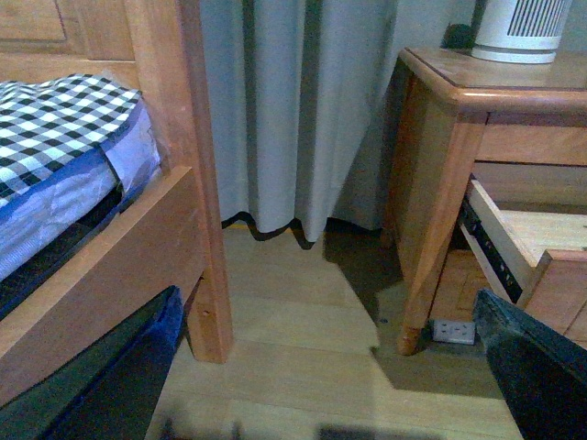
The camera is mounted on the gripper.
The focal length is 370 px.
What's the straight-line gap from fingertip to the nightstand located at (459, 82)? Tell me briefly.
The fingertips are 41.9 cm from the nightstand located at (459, 82).
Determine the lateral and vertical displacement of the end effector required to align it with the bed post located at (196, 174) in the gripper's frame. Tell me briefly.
Go 12.9 cm left and 10.5 cm down.
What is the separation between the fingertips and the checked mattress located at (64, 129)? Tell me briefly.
I estimate 31.5 cm.
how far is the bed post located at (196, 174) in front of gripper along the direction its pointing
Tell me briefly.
35.2 cm along the approach axis.
